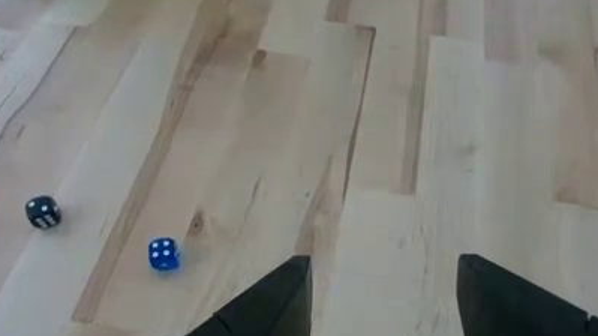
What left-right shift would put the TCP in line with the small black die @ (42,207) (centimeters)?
Centering the tool tip on the small black die @ (42,207) calls for a sideways translation of 18.2 cm to the left.
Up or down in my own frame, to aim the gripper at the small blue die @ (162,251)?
In the end effector's frame, the vertical direction toward the small blue die @ (162,251) is down.
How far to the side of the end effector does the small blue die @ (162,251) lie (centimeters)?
For the fingers to line up with the small blue die @ (162,251), the hand should shift 10.9 cm to the left.
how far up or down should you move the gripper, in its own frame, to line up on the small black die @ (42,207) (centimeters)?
In the tool frame, the vertical correction needed to align with the small black die @ (42,207) is 4.9 cm down.
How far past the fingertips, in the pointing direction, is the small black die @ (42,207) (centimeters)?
In the gripper's forward direction, the gap from the tips to the small black die @ (42,207) measures 15.7 cm.
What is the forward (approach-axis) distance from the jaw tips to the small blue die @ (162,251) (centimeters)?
The axial distance from the jaws to the small blue die @ (162,251) is 13.9 cm.
